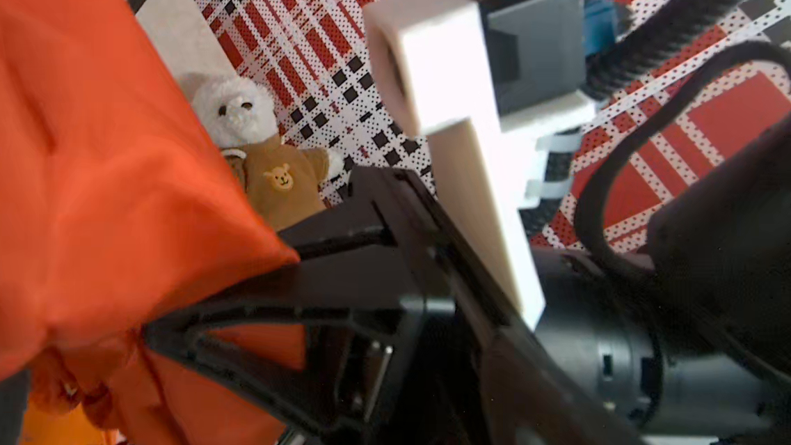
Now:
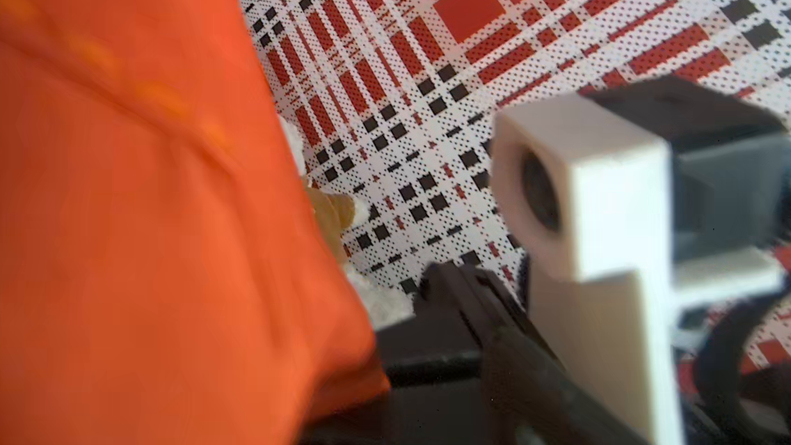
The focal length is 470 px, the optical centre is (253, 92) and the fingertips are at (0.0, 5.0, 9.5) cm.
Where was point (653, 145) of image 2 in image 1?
[466, 8]
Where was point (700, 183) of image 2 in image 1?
[510, 35]
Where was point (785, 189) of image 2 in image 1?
[606, 41]
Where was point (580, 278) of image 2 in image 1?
[422, 131]
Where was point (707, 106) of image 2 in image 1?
out of view
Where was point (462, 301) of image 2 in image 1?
[373, 190]
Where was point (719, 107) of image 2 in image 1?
out of view
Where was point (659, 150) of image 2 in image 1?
[472, 11]
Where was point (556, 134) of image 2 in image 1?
[394, 13]
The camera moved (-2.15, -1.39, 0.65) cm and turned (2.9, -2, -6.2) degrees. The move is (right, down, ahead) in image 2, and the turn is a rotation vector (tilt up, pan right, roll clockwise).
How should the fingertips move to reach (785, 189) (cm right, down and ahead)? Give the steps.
Match in image 1: (606, 41)
Lens distortion: small
Without the rotation = (606, 41) rotated by (-2.9, 2, 6.2) degrees = (634, 104)
Disparity in x = 634 - 785 = -151 px
Pixels from centre = 634 - 253 = 381 px
Depth = (focal length * move right - pixels from centre * move ahead) / disparity = (470 * (-2.15) - 381 * 0.65) / (-151) = (-1010.5 - 247.65) / (-151) = -1258.15 / (-151) = 8.3 cm
Right of the camera = (x - centre x) * depth / focal length = (785 - 253) * 8.3 / 470 = 9.4 cm
Down from the camera = (y - centre y) * depth / focal length = (189 - 92) * 8.3 / 470 = 1.7 cm
Offset = (right, down, depth) - fingertips = (9.4, 1.7, 8.3) - (0.0, 5.0, 9.5) = (9.4, -3.3, -1.2) cm
Between the fingers? no
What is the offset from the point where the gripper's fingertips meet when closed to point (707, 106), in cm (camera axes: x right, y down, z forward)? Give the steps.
Match in image 1: out of view, so can't triangulate
Depth: about 9.7 cm
Right of the camera = (x - centre x) * depth / focal length = (707 - 253) * 9.7 / 470 = 9.4 cm
Down from the camera = (y - centre y) * depth / focal length = (106 - 92) * 9.7 / 470 = 0.3 cm
Offset = (right, down, depth) - fingertips = (9.4, 0.3, 9.7) - (0.0, 5.0, 9.5) = (9.4, -4.7, 0.2) cm
Between the fingers? no
